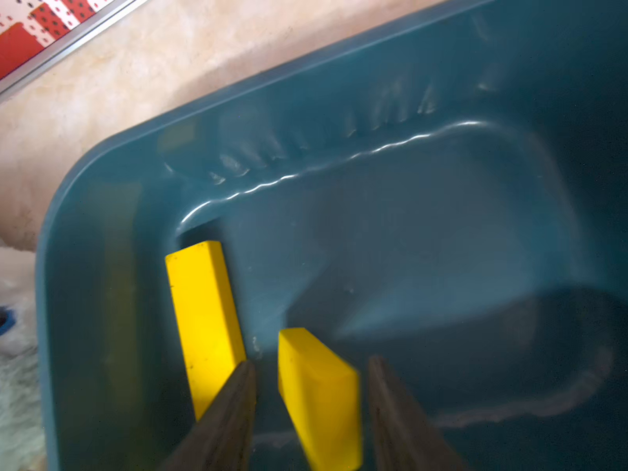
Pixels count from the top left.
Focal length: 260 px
**Question:** Distance, the blurred yellow block @ [320, 395] to the dark blue bin @ [336, 103]? No need to be exact.
**Answer:** Looks like 11 cm.

**Question:** Distance, the spot at [162, 345] to the spot at [574, 207]? No need to be exact.
**Answer:** Looks like 22 cm.

**Question:** Distance, the spot at [212, 33] to the spot at [183, 232]? No need to be exact.
**Answer:** Looks like 13 cm.

**Question:** Distance, the spot at [417, 144] to the spot at [619, 318]? No need to be exact.
**Answer:** Looks like 11 cm.

**Question:** Give me the range from the camera to the blurred yellow block @ [320, 395]. No need to be exact.
**Answer:** Estimated at 8 cm.

**Question:** How far back from the lens is the dark blue bin @ [336, 103]? No need to be exact.
**Answer:** Its depth is about 12 cm.

**Question:** Tell which is farther away: the spot at [212, 33] or the spot at [619, 318].
**Answer:** The spot at [212, 33] is the more distant one.

**Question:** Looking at this photo, is the spot at [162, 345] farther from the camera than the spot at [574, 207]?
**Answer:** yes

